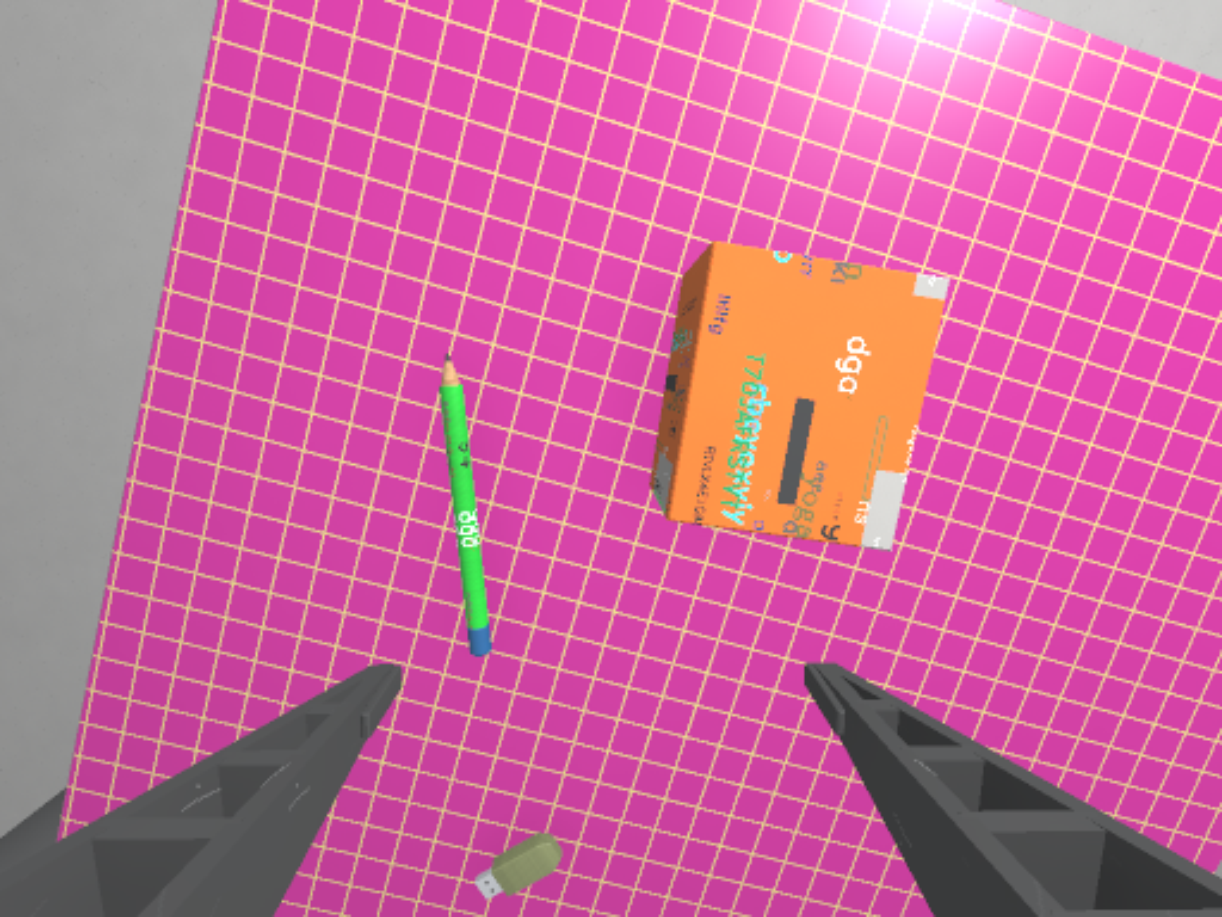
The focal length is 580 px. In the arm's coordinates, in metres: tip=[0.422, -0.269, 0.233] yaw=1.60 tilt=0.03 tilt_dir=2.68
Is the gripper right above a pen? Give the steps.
Pen: pixel (464, 512)
Spot straight below the gripper: (598, 498)
Gap right in the picture ≈ -0.063 m
Gap up in the picture ≈ -0.004 m
Picture right, in the arm's axes = (cos(yaw), sin(yaw)) = (cos(1.60), sin(1.60)) = (-0.029, 1.000)
Picture up, in the arm's axes = (-sin(yaw), cos(yaw)) = (-1.000, -0.029)
Move = gap right × picture right + gap up × picture up = -0.063 × (-0.029, 1.000) + (-0.004) × (-1.000, -0.029) = (0.006, -0.063) m
Target = tip + move = (0.422, -0.269) + (0.006, -0.063) = (0.428, -0.332) m
Distance to move = √(0.006² + (-0.063)²) = 0.063 m
Lined up (within 0.02 m)? 0.063 ≥ 0.02, so no
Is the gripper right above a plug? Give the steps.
Plug: pixel (521, 865)
Spot straight below the gripper: (598, 498)
Gap right in the picture ≈ -0.040 m
Gap up in the picture ≈ -0.191 m
Picture right, in the arm's axes = (cos(yaw), sin(yaw)) = (cos(1.60), sin(1.60)) = (-0.029, 1.000)
Picture up, in the arm's axes = (-sin(yaw), cos(yaw)) = (-1.000, -0.029)
Move = gap right × picture right + gap up × picture up = -0.040 × (-0.029, 1.000) + (-0.191) × (-1.000, -0.029) = (0.192, -0.034) m
Target = tip + move = (0.422, -0.269) + (0.192, -0.034) = (0.614, -0.303) m
Distance to move = √(0.192² + (-0.034)²) = 0.195 m
Lined up (within 0.02 m)? 0.195 ≥ 0.02, so no
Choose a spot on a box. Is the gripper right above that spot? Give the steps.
Box: pixel (793, 395)
Spot straight below the gripper: (598, 498)
Gap right in the picture ≈ 0.070 m
Gap up in the picture ≈ 0.053 m
Picture right, in the arm's axes = (cos(yaw), sin(yaw)) = (cos(1.60), sin(1.60)) = (-0.029, 1.000)
Picture up, in the arm's axes = (-sin(yaw), cos(yaw)) = (-1.000, -0.029)
Move = gap right × picture right + gap up × picture up = 0.070 × (-0.029, 1.000) + 0.053 × (-1.000, -0.029) = (-0.055, 0.068) m
Target = tip + move = (0.422, -0.269) + (-0.055, 0.068) = (0.367, -0.201) m
Distance to move = √((-0.055)² + 0.068²) = 0.087 m
Lined up (within 0.02 m)? 0.087 ≥ 0.02, so no
